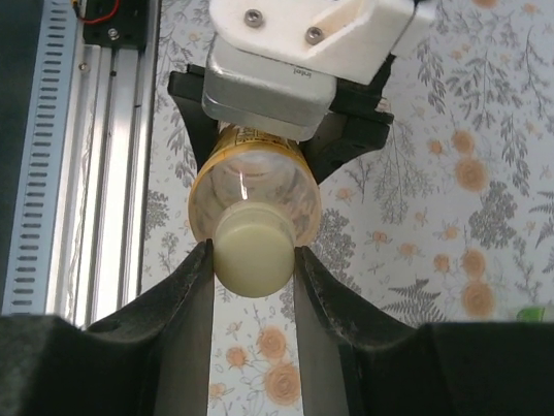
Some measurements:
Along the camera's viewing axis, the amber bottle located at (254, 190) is 16.4 cm out.
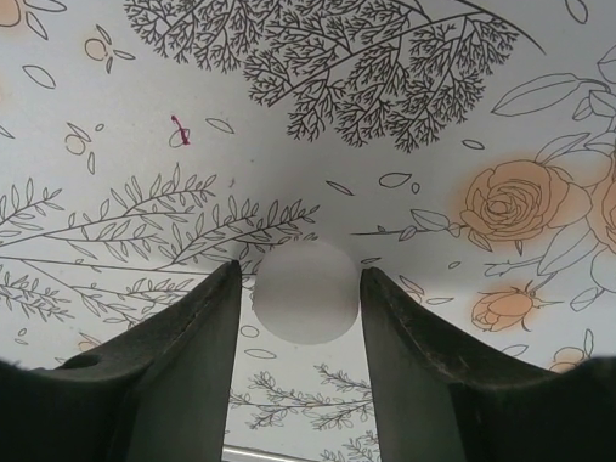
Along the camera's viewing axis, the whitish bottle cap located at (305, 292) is 14.2 cm out.
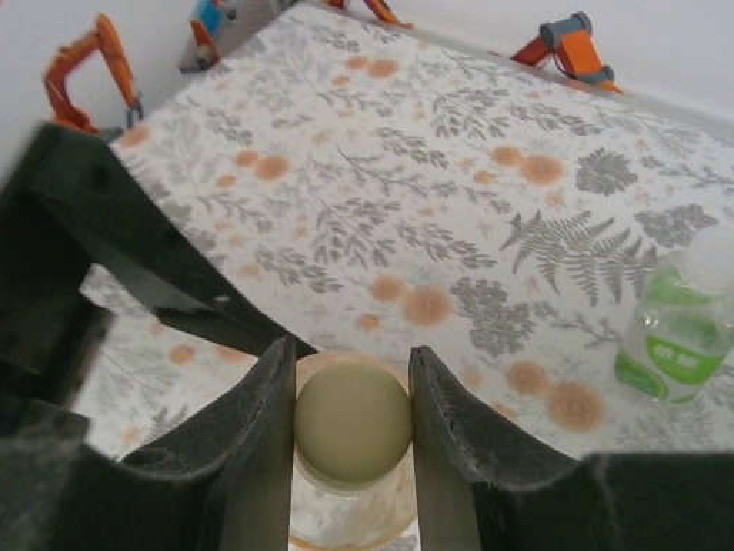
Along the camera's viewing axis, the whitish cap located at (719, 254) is 30.2 cm out.
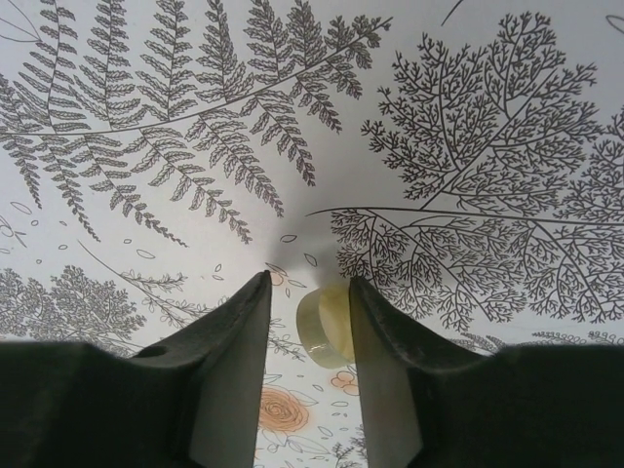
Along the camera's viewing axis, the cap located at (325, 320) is 13.9 cm out.
